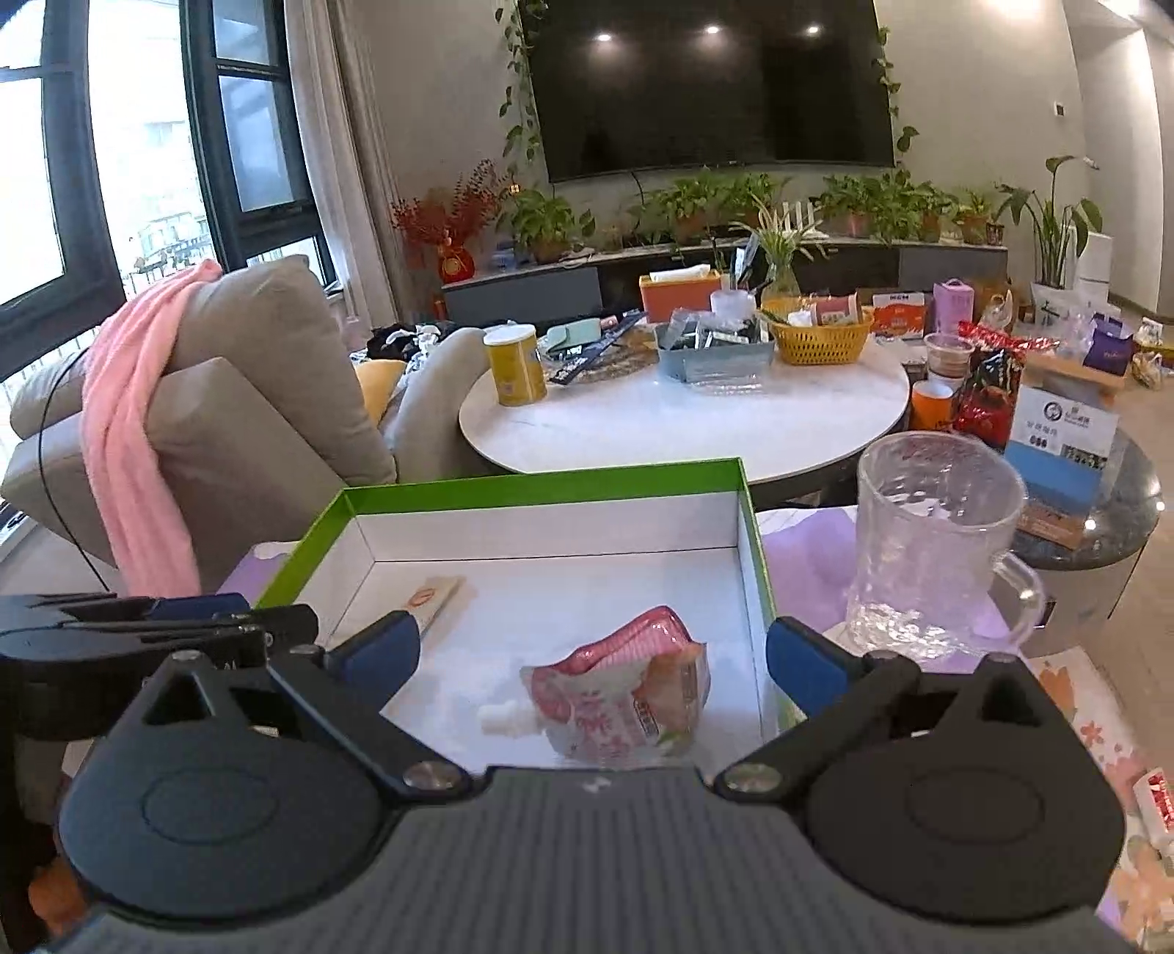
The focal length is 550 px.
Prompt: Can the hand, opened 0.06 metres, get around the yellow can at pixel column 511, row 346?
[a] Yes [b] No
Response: [b]

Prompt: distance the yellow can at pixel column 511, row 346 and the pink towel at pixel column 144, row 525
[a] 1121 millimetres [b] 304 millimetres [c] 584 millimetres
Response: [c]

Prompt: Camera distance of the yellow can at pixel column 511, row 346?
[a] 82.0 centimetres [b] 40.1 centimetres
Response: [a]

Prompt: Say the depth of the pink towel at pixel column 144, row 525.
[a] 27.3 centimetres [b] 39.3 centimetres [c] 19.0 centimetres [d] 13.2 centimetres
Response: [b]

